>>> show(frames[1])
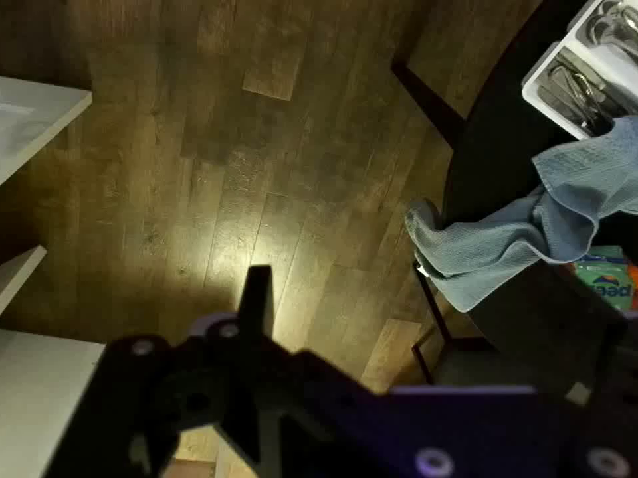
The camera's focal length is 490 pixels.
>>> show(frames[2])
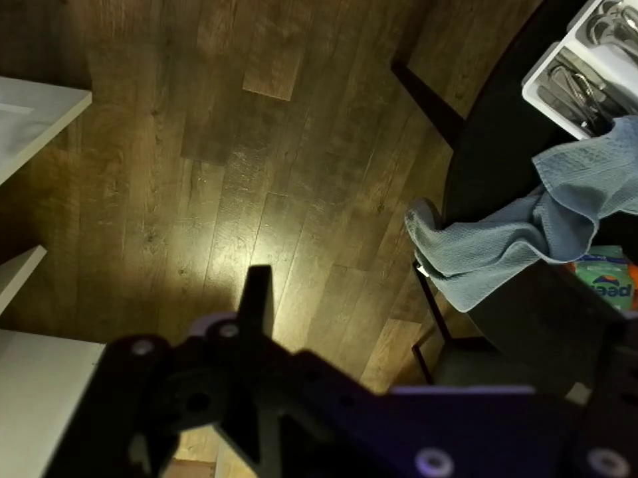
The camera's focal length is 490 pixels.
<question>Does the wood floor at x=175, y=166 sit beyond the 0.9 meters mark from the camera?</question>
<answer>yep</answer>
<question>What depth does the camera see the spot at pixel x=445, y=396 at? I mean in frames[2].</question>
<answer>0.10 meters</answer>
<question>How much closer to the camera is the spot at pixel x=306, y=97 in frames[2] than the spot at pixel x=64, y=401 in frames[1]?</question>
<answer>0.23 meters</answer>
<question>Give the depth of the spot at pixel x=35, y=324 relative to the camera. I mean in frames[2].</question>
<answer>1.70 meters</answer>
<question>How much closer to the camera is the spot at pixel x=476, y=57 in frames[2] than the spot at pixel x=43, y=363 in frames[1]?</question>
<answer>0.36 meters</answer>
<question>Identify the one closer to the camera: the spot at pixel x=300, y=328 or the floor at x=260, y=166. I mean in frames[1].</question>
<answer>the floor at x=260, y=166</answer>
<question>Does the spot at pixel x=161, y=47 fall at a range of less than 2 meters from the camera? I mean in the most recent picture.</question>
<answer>yep</answer>
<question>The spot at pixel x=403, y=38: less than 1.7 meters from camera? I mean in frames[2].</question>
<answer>yep</answer>
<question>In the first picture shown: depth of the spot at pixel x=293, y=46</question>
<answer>1.30 meters</answer>
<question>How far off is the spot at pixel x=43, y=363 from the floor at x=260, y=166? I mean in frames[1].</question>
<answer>1.03 meters</answer>
